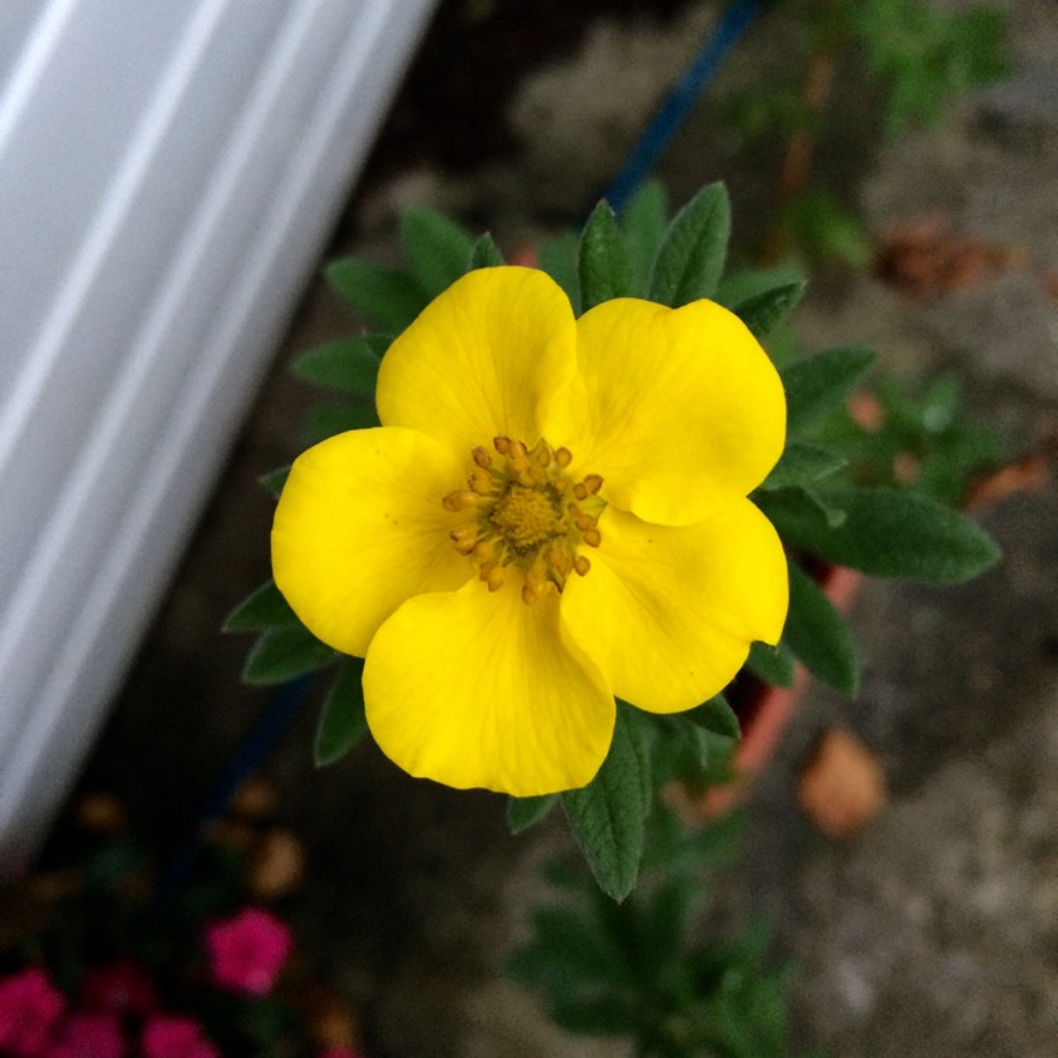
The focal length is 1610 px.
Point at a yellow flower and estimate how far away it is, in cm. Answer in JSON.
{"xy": [539, 526], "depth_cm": 9.5}
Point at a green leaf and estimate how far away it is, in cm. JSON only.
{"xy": [883, 533], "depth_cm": 11.6}
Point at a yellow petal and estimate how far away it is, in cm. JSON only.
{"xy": [485, 693], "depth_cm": 9.5}
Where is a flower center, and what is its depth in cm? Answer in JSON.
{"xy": [526, 515], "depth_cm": 9.5}
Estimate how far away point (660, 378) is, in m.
0.092
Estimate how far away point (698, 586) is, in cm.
9.3
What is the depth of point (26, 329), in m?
0.115
